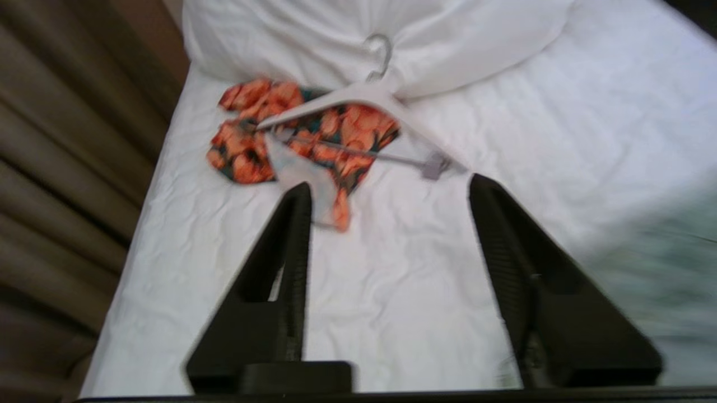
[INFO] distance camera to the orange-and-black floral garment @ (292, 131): 761 millimeters
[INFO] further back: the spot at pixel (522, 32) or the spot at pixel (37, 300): the spot at pixel (37, 300)
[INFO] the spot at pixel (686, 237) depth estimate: 474 millimeters
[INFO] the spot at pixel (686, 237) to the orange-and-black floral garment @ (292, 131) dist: 669 millimeters
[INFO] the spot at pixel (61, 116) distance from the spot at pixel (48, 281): 579 millimeters
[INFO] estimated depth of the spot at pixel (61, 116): 1254 millimeters
